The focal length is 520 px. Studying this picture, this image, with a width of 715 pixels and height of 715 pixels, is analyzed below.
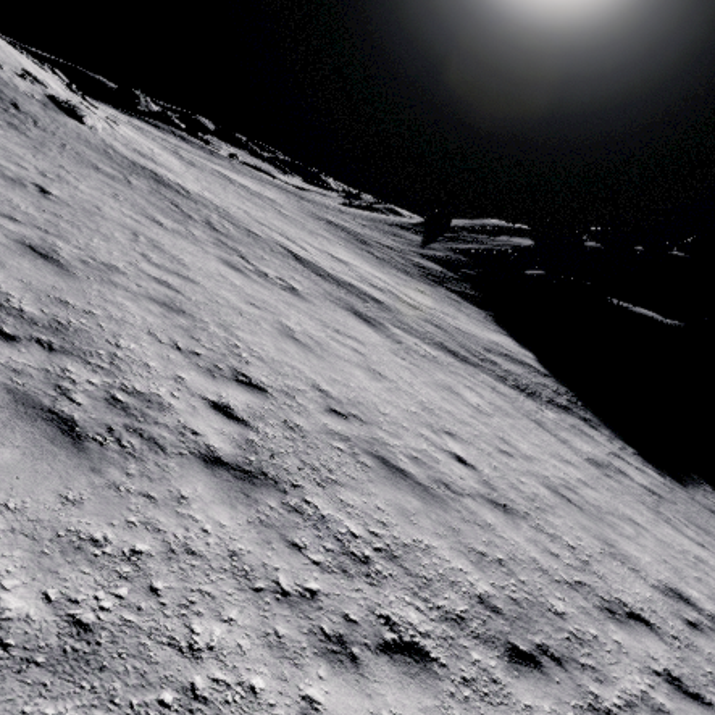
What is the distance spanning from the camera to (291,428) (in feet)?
21.1

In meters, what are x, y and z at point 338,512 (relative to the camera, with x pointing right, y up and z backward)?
(-0.19, -1.60, -5.18)

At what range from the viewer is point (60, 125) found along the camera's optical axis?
18.5m

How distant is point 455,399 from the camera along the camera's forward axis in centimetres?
1201

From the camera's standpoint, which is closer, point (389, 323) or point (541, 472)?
point (541, 472)

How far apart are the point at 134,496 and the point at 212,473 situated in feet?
2.80

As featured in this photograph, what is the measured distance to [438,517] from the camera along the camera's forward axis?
20.1 ft

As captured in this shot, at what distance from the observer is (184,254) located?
11843 mm

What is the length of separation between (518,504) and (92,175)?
13.9m

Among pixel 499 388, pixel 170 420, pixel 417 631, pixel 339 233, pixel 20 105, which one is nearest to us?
pixel 417 631

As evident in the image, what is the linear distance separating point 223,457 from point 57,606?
229 centimetres

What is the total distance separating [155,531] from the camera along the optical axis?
3.77 meters

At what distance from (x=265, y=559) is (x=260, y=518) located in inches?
19.6

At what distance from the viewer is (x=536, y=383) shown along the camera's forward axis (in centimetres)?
2055

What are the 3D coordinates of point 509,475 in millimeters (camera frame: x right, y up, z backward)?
(2694, -2106, -8881)

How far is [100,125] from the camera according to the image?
22430 mm

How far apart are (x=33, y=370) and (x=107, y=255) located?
15.3ft

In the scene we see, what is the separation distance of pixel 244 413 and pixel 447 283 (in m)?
31.0

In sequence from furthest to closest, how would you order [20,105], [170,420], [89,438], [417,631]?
[20,105]
[170,420]
[89,438]
[417,631]

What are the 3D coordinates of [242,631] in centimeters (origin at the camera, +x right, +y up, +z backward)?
(-75, -182, -330)

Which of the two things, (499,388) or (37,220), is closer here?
(37,220)

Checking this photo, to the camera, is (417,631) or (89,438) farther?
(89,438)

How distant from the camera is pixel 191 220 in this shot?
1614 cm
